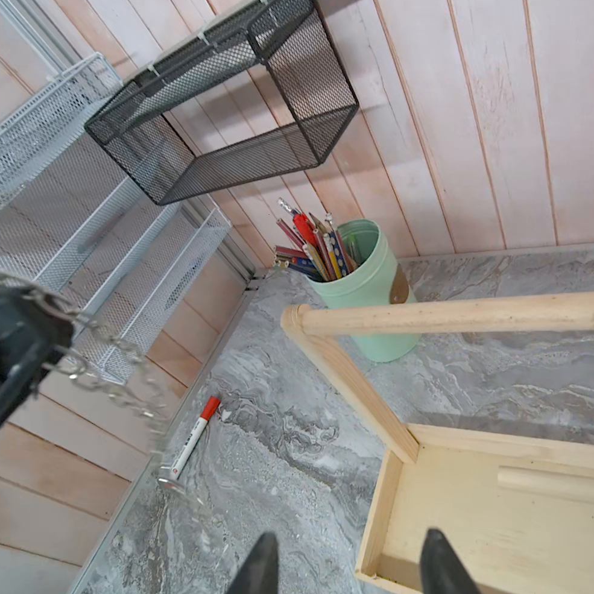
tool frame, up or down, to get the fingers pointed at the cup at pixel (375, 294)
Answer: To aim directly at the cup at pixel (375, 294), the end effector must shift, in its own frame, down.
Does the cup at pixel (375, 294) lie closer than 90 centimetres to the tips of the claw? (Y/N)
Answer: Y
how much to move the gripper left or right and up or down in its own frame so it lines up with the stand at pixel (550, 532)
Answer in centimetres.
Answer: To center the stand at pixel (550, 532) on the tool axis, the gripper moves 18 centimetres to the right and 23 centimetres down.
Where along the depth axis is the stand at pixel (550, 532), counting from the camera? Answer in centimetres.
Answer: The stand at pixel (550, 532) sits 36 centimetres from the camera.
